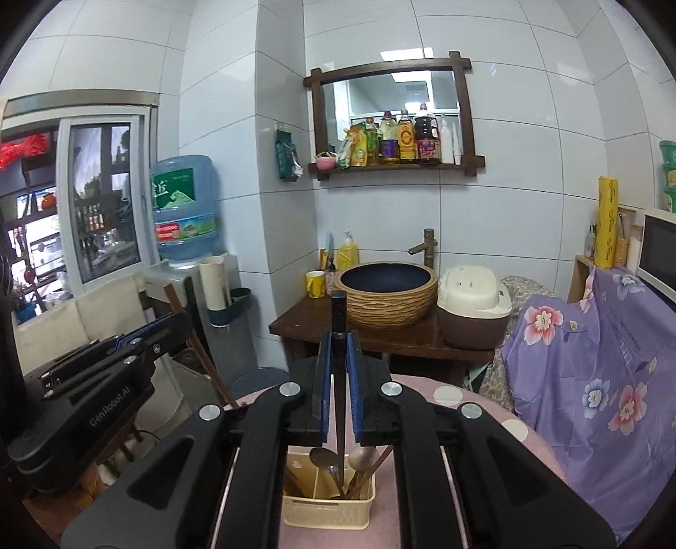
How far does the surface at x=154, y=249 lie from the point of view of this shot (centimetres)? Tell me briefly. In this image, the depth of the surface at x=154, y=249 is roughly 93.8 cm.
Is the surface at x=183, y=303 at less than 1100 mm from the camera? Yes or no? yes
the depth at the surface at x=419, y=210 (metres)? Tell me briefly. The surface at x=419, y=210 appears at a camera distance of 1.052 m.
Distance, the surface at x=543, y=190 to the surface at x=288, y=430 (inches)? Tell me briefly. The surface at x=543, y=190 and the surface at x=288, y=430 sit about 48.0 in from each other.
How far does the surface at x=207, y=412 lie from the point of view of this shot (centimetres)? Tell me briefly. The surface at x=207, y=412 appears at a camera distance of 6.2 cm.
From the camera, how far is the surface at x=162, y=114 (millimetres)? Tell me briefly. Looking through the camera, the surface at x=162, y=114 is about 817 mm away.
